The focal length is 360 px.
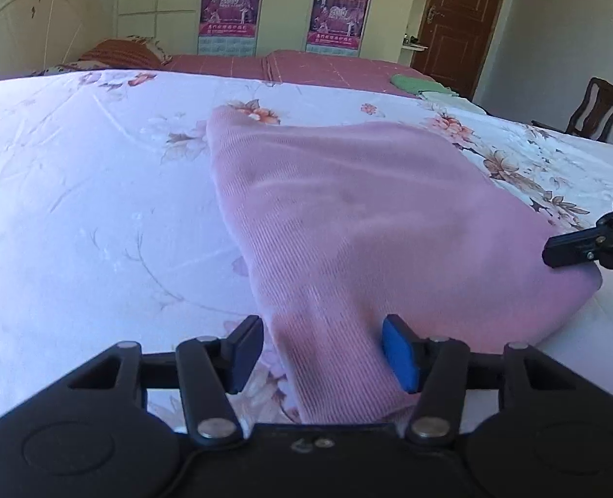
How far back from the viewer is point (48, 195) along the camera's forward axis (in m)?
0.239

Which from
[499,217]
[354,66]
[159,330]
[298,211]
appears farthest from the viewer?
[354,66]

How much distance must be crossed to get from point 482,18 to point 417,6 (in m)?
0.774

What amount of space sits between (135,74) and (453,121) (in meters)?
0.478

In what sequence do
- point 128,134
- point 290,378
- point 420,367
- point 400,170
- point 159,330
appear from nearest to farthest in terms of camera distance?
point 420,367, point 290,378, point 159,330, point 400,170, point 128,134

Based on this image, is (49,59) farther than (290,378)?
Yes

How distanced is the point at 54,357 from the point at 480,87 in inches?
154.95

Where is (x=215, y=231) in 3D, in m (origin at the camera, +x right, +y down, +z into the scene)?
(-0.062, -0.011, 0.242)

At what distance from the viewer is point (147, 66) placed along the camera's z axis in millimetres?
1357

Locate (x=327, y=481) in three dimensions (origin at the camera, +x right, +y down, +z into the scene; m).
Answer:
(0.003, 0.037, 0.050)

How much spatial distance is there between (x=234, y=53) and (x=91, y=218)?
2.357 m

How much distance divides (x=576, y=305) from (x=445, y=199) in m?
0.125

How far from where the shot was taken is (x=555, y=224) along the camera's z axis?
1.052 ft

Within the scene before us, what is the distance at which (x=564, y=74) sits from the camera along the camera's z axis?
2137 mm

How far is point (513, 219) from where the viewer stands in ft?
0.807

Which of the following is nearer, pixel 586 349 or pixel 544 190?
pixel 586 349

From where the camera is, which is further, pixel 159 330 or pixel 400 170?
pixel 400 170

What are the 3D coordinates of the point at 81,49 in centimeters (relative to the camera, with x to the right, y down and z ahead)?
(-110.3, -94.3, 130.9)

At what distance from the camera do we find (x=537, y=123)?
2140mm

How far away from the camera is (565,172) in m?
0.447

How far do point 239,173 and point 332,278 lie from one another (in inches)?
3.97

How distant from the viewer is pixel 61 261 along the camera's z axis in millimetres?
196

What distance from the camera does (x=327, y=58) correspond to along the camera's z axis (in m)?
1.780
